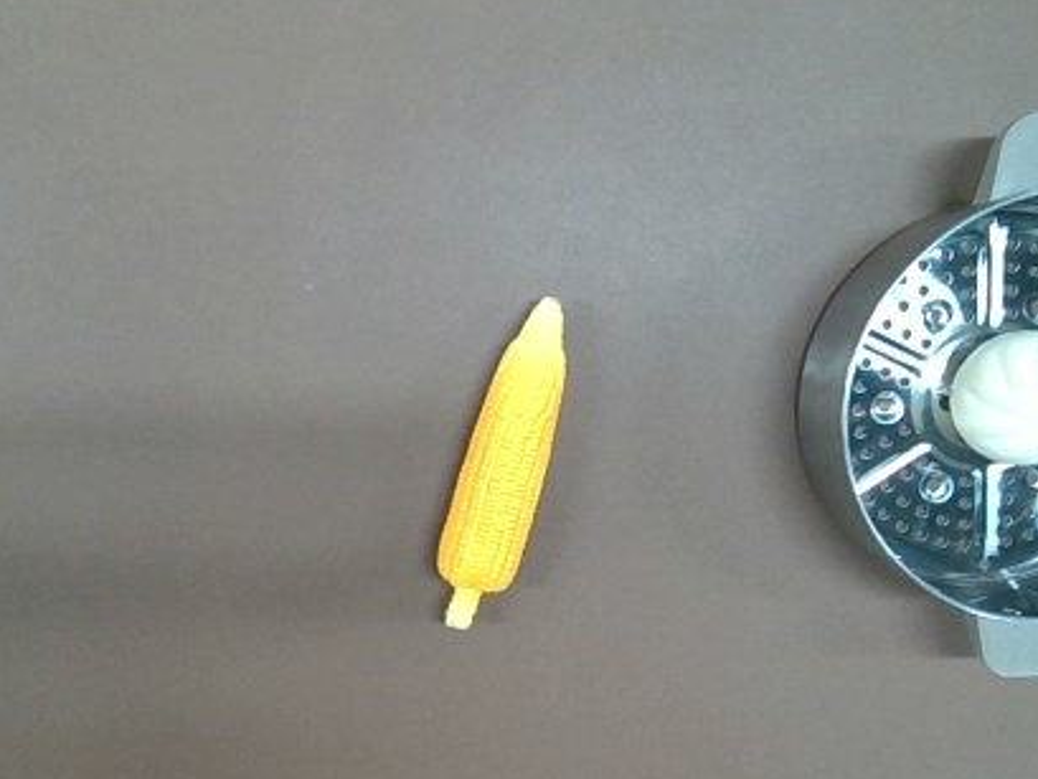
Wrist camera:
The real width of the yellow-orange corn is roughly 51 millimeters.
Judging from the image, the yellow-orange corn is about 214 millimeters long.
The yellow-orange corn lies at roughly 590 millimeters from the camera.
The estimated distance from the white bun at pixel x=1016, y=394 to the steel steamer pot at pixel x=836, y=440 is 112 millimeters.
